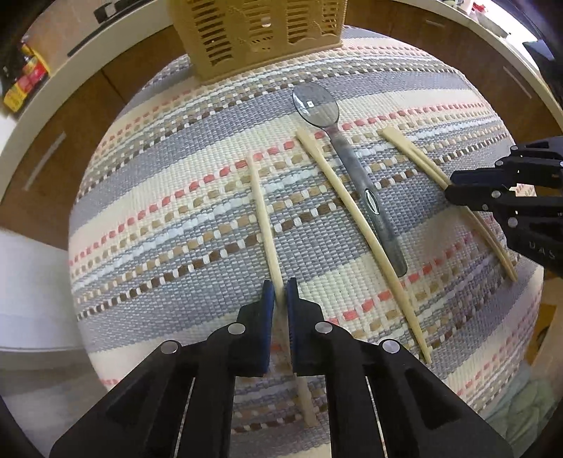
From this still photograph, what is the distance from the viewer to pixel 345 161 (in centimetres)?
14.5

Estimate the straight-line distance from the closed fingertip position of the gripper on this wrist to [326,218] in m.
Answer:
0.054

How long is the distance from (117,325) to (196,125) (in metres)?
0.185

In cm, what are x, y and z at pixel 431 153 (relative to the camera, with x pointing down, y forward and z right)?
(-7.1, 14.5, 13.1)

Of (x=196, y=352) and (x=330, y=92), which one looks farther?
(x=330, y=92)

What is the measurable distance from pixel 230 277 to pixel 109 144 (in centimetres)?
21.2

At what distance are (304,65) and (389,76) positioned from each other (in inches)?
3.77

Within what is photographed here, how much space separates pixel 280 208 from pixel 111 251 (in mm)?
149

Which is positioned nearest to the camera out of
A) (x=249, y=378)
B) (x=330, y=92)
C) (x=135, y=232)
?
(x=249, y=378)

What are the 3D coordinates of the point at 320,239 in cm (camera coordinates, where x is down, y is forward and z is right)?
(0.4, 13.5, 2.5)

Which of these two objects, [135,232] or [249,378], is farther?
[135,232]

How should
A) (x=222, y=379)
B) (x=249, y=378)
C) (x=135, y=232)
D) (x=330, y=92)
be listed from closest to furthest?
(x=222, y=379)
(x=249, y=378)
(x=135, y=232)
(x=330, y=92)

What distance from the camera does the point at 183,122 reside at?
167 mm

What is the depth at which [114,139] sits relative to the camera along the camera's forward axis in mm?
174

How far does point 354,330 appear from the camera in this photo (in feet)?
0.393

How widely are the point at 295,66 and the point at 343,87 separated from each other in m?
0.058

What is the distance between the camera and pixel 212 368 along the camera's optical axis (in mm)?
54

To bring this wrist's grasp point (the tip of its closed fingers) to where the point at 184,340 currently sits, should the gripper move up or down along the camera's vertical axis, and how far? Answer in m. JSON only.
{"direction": "down", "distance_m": 0.038}

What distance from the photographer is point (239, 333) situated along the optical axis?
0.242 feet

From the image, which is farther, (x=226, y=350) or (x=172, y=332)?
(x=172, y=332)

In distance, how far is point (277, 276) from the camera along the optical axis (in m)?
0.129

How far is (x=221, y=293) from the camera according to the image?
0.429 ft

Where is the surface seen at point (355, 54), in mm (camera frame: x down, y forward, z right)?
(-216, 181, 90)

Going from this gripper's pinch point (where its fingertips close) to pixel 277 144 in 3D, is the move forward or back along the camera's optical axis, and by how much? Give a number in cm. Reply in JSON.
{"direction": "forward", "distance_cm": 2.3}

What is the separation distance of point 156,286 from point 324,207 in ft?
0.430

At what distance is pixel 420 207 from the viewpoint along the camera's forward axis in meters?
0.136

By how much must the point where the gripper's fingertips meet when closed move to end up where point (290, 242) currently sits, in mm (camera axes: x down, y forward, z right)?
(-30, 5, 6)
